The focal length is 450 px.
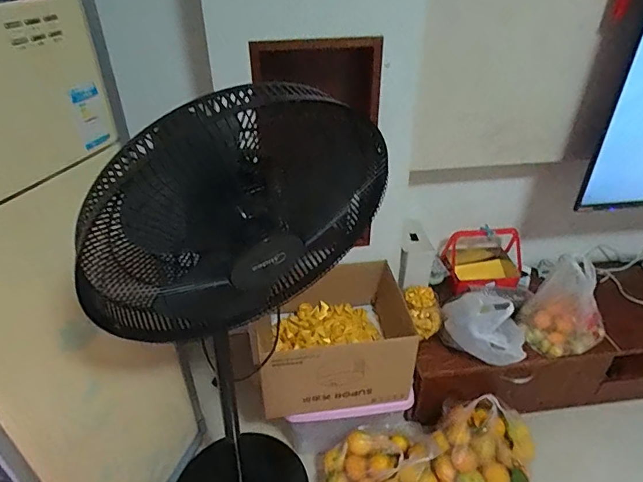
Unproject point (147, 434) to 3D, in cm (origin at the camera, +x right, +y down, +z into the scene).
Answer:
(-45.4, 50.4, 116.1)

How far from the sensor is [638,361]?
1.434 m

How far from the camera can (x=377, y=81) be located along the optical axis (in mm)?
1109

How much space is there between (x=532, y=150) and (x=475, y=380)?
0.716 m

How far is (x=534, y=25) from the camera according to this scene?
1.183m

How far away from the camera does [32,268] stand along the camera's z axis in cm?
77.4

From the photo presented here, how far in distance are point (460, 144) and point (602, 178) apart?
1.292ft

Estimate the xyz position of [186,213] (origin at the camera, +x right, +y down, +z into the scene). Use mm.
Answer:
(-173, -35, 574)

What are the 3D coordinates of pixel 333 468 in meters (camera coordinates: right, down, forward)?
(0.033, 0.649, 1.268)

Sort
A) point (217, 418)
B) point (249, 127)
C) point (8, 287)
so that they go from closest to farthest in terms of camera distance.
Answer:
point (249, 127)
point (8, 287)
point (217, 418)

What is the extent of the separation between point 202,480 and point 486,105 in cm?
138.5

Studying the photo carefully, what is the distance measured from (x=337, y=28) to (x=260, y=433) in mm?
1176

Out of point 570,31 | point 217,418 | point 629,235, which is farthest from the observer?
point 629,235

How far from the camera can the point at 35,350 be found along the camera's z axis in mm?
815

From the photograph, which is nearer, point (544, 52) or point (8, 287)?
point (8, 287)

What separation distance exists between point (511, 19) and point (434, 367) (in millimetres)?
977

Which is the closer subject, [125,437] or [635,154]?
[125,437]

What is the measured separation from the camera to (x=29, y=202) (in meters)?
0.717

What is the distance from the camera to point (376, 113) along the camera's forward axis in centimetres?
116.0

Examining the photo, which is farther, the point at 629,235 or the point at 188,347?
the point at 629,235

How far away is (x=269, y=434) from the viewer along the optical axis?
1.387 m

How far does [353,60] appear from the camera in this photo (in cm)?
106.2

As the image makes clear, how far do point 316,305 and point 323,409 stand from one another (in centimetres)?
31.4
